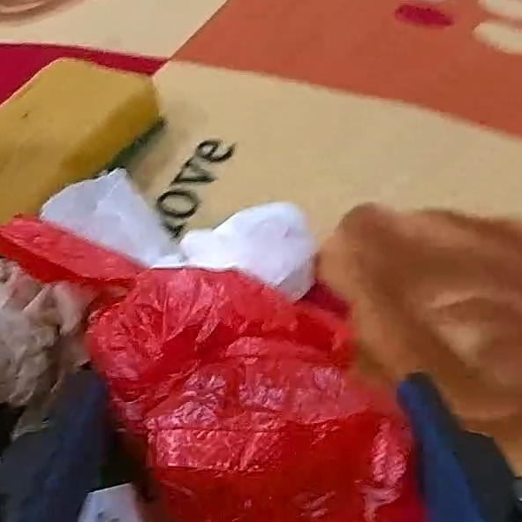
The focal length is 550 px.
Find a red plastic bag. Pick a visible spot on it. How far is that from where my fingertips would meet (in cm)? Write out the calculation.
Where the fingertips would meet: at (248, 396), depth ≈ 12.9 cm
Red plastic bag: at (239, 412), depth ≈ 9.1 cm
Forward = object depth - fingertip depth = 9.1 - 12.9 = -3.8 cm
Right of the fingertips ≈ -0.2 cm
Down from the fingertips ≈ -0.8 cm
Distance = sqrt(forward^2 + right^2 + down^2) = sqrt((-3.8)^2 + (-0.2)^2 + (-0.8)^2) = 3.9 cm
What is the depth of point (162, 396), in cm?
9.9
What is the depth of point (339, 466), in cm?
8.8
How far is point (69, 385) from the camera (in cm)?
10.3
